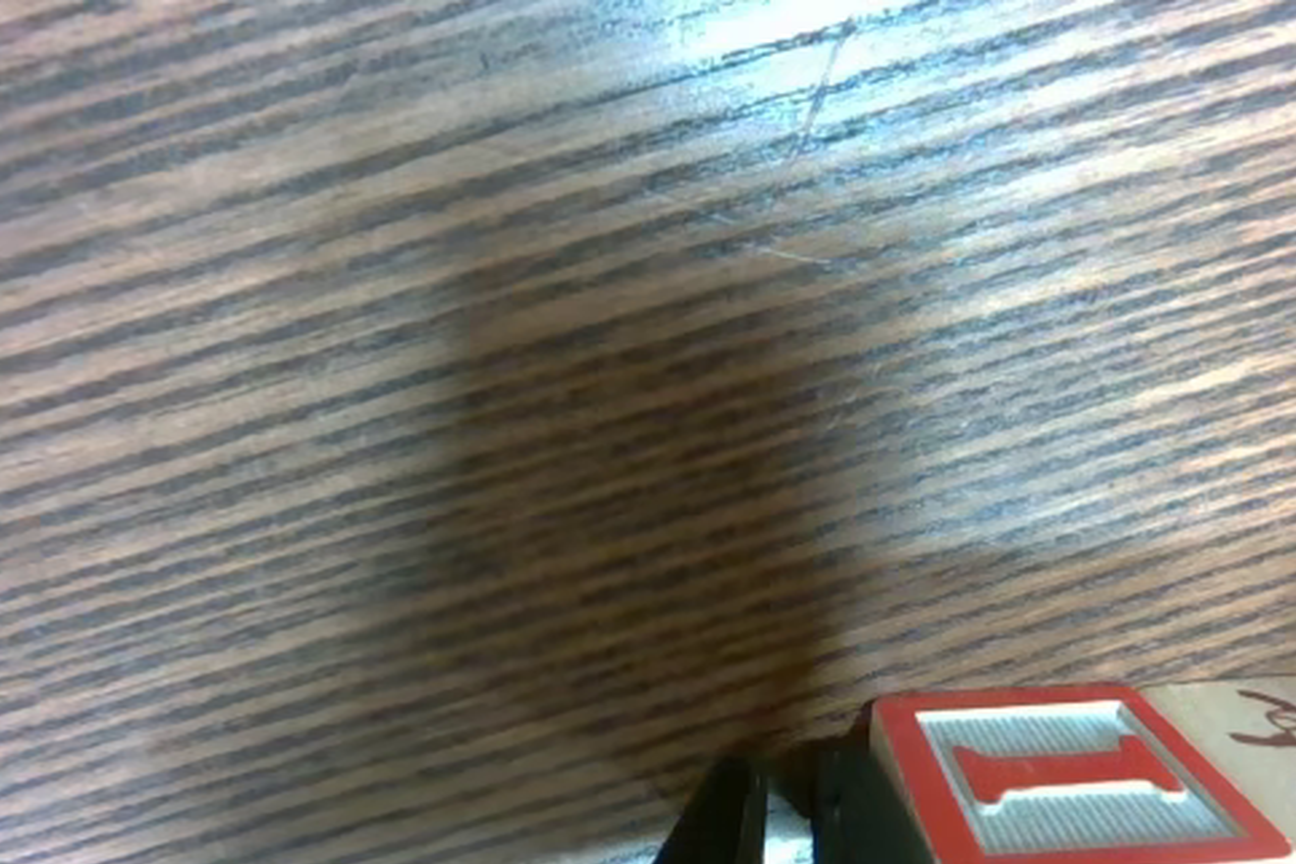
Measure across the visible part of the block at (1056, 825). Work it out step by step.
Physical size ≈ 3.0 cm
Endpoints: (919, 825), (1270, 825)
Size in pixels = 1270 - 919 = 351 px
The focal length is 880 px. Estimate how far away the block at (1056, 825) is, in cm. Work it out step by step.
Distance from the camera = focal length × physical size / size in pixels = 880 × 3.0 / 351 = 7.5 cm
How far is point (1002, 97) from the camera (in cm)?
7.9
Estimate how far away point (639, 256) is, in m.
0.08
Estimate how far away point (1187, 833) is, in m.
0.07
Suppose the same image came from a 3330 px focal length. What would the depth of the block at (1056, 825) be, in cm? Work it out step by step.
Distance from the camera = focal length × physical size / size in pixels = 3330 × 3.0 / 351 = 28.5 cm
